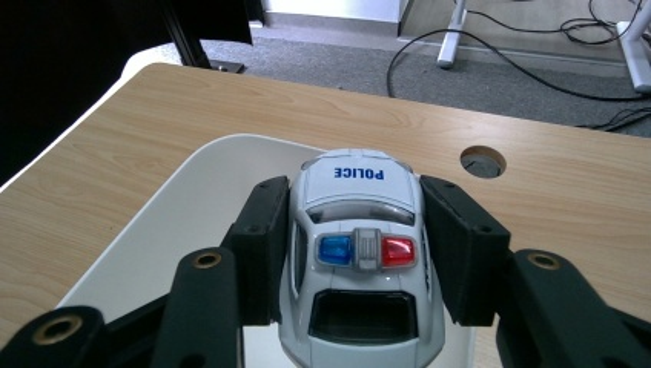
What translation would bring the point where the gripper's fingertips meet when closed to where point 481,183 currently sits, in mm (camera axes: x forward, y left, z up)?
(250, -161, 7)

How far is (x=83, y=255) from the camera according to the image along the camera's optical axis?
0.349 metres

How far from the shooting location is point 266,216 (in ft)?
0.259

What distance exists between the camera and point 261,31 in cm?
188.5

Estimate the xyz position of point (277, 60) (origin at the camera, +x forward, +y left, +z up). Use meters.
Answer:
(1.687, 0.241, 0.623)

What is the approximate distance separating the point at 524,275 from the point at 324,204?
4.6 cm

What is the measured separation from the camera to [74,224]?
0.375 metres

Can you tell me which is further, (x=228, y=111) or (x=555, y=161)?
(x=228, y=111)

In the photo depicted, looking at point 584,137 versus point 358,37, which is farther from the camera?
point 358,37

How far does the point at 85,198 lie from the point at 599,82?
5.850ft

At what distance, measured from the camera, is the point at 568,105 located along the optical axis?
1.309 m

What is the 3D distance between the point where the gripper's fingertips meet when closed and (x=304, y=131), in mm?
334

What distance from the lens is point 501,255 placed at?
7.1 cm

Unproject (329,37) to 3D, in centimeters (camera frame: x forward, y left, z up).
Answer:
(176.9, -2.4, 77.6)

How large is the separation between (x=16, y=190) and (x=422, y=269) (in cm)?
52.9

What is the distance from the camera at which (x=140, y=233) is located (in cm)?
19.3

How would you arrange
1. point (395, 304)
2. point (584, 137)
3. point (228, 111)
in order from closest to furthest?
point (395, 304)
point (584, 137)
point (228, 111)

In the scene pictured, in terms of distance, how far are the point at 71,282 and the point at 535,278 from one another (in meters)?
0.405

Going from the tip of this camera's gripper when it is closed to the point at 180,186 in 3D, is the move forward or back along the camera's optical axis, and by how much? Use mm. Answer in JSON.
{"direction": "forward", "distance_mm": 100}

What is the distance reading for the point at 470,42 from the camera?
162.6 cm

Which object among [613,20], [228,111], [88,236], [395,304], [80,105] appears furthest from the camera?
[613,20]

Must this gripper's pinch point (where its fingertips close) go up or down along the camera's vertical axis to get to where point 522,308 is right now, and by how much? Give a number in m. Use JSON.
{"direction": "down", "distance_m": 0.017}

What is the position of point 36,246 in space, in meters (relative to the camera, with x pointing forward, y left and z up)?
(0.361, 0.315, -0.068)

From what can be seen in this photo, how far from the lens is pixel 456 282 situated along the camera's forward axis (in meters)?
0.076

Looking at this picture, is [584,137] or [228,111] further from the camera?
[228,111]

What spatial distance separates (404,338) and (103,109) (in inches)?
22.68

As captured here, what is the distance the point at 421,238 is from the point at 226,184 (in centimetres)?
18.9
